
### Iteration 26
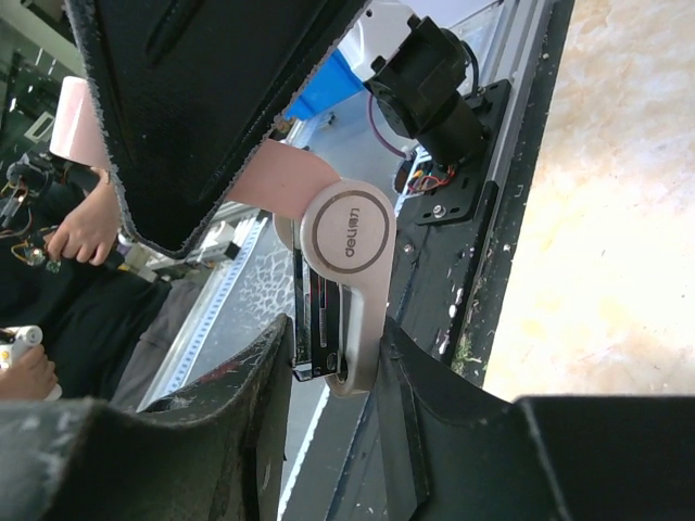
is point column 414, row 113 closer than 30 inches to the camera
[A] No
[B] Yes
[B] Yes
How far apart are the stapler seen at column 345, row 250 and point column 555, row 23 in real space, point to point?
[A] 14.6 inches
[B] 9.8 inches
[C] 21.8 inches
[C] 21.8 inches
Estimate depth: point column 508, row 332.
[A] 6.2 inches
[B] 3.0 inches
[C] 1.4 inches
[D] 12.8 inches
[D] 12.8 inches

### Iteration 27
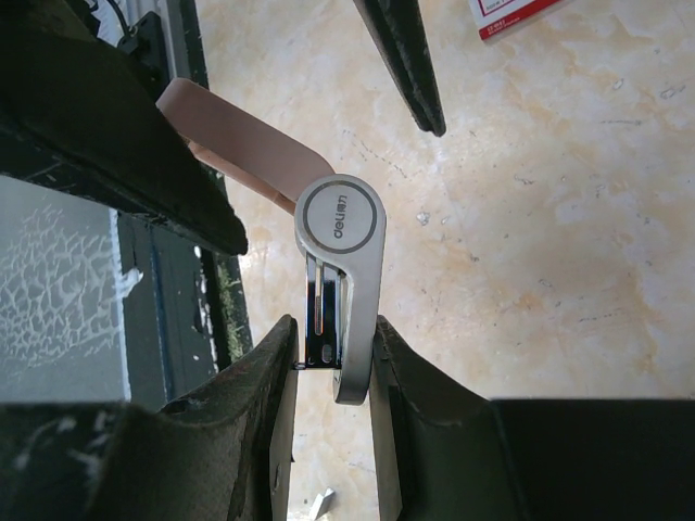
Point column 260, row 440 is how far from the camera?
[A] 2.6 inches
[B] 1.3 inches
[A] 2.6 inches
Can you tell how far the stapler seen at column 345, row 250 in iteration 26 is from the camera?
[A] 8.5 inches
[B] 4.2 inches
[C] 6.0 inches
[B] 4.2 inches

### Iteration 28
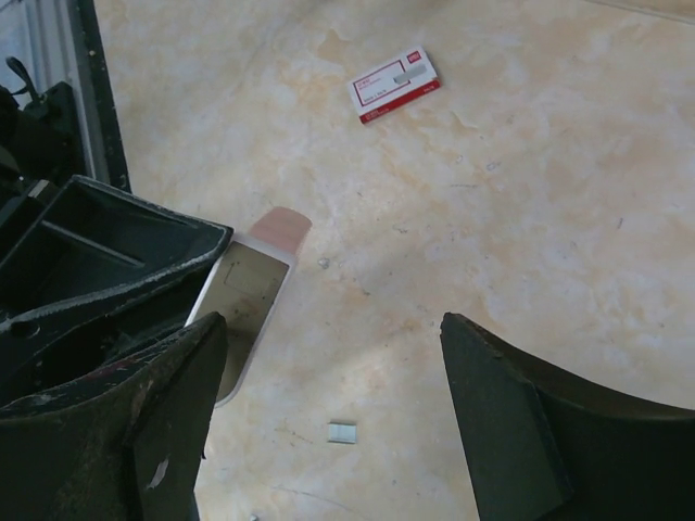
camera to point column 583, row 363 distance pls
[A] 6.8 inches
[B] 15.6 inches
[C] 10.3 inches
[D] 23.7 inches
[C] 10.3 inches

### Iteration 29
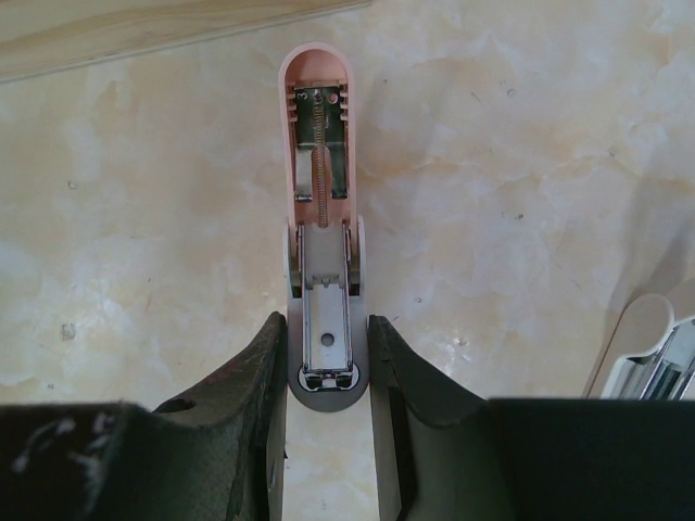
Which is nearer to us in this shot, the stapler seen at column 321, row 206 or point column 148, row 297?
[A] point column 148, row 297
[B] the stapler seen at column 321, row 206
[B] the stapler seen at column 321, row 206
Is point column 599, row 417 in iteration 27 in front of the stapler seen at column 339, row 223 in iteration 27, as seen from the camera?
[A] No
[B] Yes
[B] Yes

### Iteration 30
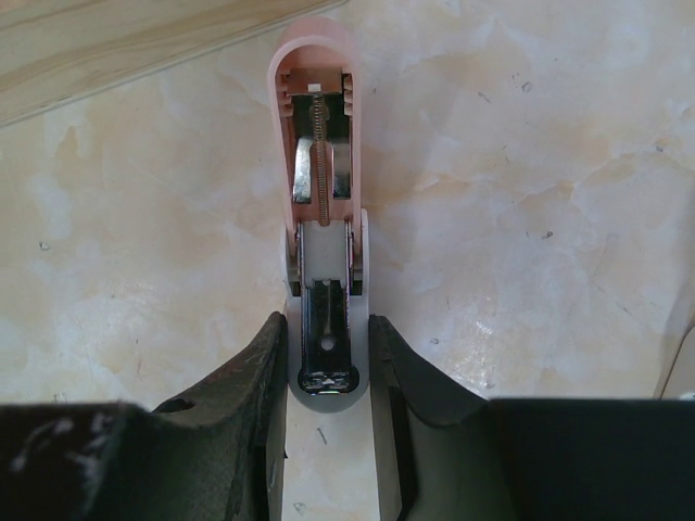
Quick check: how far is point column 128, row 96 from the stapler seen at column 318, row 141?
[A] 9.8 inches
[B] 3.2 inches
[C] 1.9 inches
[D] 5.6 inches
[B] 3.2 inches
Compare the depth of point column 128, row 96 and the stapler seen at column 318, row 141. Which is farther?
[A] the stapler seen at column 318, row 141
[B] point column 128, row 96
[B] point column 128, row 96
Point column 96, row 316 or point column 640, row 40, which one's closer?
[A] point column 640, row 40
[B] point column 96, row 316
[A] point column 640, row 40
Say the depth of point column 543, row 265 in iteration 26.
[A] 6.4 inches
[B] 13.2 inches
[B] 13.2 inches
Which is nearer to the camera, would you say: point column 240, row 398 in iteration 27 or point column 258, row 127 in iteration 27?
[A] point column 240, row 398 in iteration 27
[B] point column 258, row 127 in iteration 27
[A] point column 240, row 398 in iteration 27
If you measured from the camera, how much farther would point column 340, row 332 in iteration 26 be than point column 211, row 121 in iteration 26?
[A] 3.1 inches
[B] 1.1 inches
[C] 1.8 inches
[C] 1.8 inches
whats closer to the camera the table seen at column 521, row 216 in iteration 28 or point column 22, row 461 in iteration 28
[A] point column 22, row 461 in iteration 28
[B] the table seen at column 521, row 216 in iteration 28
[A] point column 22, row 461 in iteration 28
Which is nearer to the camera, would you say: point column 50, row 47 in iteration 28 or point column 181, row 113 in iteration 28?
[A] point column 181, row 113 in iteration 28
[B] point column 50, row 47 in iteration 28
[A] point column 181, row 113 in iteration 28
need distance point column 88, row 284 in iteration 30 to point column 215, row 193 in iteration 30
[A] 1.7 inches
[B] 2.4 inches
[B] 2.4 inches
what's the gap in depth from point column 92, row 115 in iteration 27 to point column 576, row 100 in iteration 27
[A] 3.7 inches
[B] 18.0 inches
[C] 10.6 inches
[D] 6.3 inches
[D] 6.3 inches
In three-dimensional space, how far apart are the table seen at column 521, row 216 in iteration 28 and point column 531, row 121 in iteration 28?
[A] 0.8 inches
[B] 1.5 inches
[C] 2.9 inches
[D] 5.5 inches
[C] 2.9 inches
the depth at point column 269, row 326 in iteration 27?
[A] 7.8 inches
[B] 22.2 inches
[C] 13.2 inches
[C] 13.2 inches
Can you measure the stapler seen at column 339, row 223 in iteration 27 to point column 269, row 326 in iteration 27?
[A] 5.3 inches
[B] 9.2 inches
[B] 9.2 inches
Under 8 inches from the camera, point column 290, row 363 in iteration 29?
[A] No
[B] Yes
[B] Yes
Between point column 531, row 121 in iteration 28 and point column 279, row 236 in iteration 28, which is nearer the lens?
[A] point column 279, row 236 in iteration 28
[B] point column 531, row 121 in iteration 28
[A] point column 279, row 236 in iteration 28
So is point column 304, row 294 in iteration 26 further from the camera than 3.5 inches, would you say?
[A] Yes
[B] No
[A] Yes
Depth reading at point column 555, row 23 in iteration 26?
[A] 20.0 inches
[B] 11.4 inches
[A] 20.0 inches
